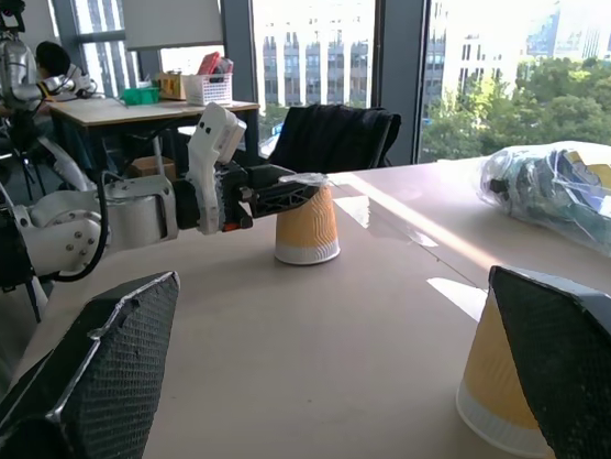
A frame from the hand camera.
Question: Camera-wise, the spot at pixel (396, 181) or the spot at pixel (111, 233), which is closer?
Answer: the spot at pixel (111, 233)

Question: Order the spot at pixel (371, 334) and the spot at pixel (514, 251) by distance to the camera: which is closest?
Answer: the spot at pixel (371, 334)

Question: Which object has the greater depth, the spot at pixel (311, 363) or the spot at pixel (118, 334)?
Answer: the spot at pixel (311, 363)

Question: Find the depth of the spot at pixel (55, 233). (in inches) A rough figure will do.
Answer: about 13 inches

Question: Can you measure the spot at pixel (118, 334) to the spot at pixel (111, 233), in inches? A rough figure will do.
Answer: about 12 inches

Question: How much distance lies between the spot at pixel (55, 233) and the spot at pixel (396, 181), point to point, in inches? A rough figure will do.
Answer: about 22 inches

